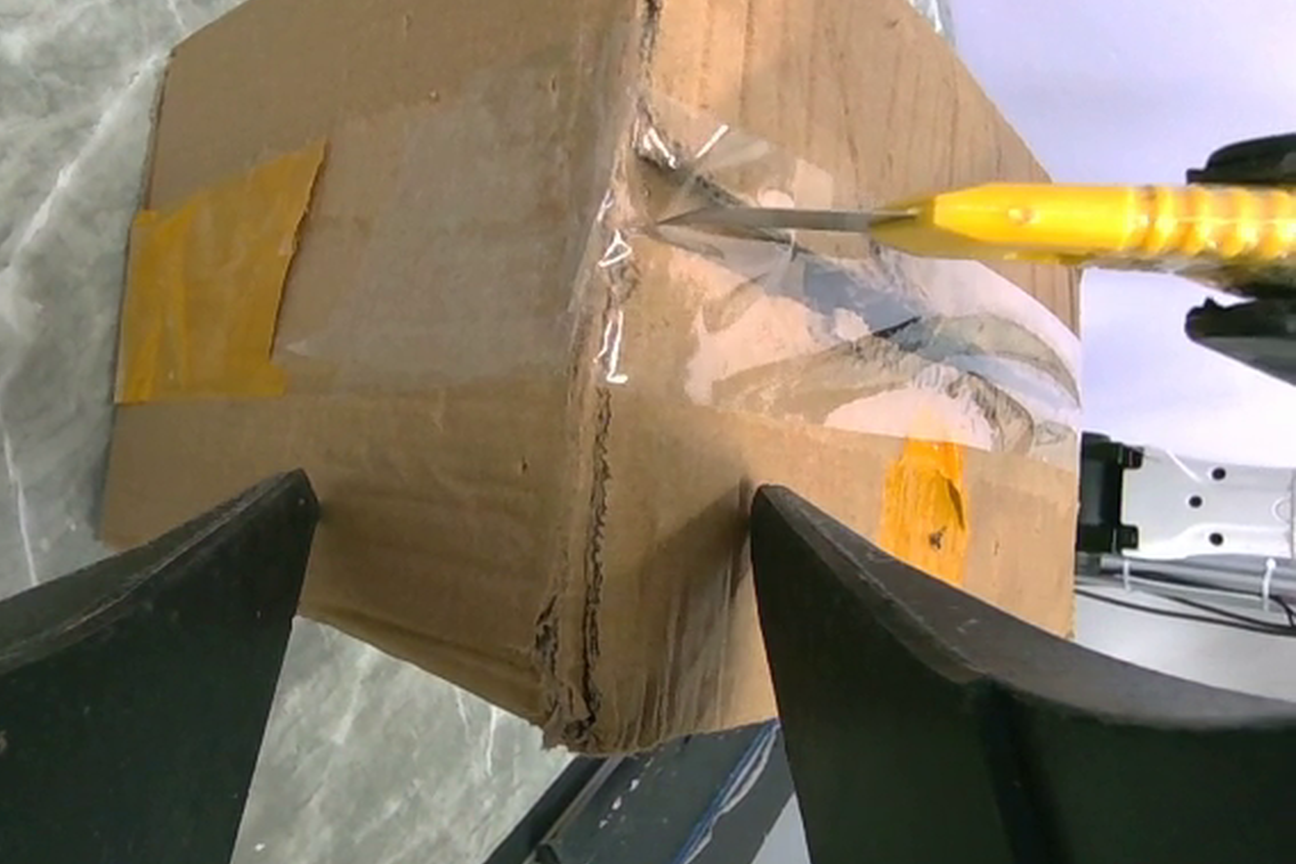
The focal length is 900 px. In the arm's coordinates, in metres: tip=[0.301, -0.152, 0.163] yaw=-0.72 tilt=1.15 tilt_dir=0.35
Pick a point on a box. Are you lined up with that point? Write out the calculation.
Box: at (411, 290)
Where the gripper would land if lowered vertically: (527, 499)
Gap right in the picture ≈ -0.014 m
Gap up in the picture ≈ 0.034 m
Picture right, in the arm's axes = (cos(yaw), sin(yaw)) = (cos(-0.72), sin(-0.72)) = (0.752, -0.659)
Picture up, in the arm's axes = (-sin(yaw), cos(yaw)) = (0.659, 0.752)
Move = gap right * picture right + gap up * picture up = -0.014 * (0.752, -0.659) + 0.034 * (0.659, 0.752) = (0.012, 0.035) m
New position = tip + move = (0.301, -0.152) + (0.012, 0.035) = (0.313, -0.117) m
Distance to move = sqrt(0.012^2 + 0.035^2) = 0.037 m
Lined up (within 0.02 m)? 0.037 >= 0.02, so no
